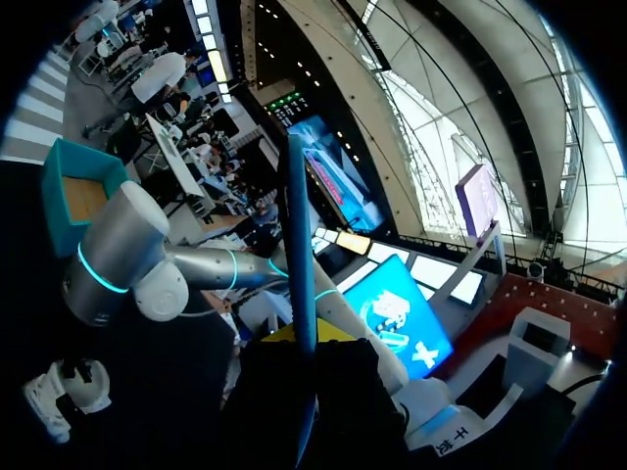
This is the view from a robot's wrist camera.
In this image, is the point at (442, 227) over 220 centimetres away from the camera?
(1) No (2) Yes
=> (2) Yes
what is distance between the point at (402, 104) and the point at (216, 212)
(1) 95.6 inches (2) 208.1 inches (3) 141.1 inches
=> (2) 208.1 inches
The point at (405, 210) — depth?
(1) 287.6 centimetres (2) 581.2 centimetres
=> (2) 581.2 centimetres
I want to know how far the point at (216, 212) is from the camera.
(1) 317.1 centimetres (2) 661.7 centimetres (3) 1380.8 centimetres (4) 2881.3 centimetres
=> (1) 317.1 centimetres
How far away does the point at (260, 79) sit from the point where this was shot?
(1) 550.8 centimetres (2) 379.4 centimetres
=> (1) 550.8 centimetres
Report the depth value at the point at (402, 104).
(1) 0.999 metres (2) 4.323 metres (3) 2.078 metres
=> (2) 4.323 metres
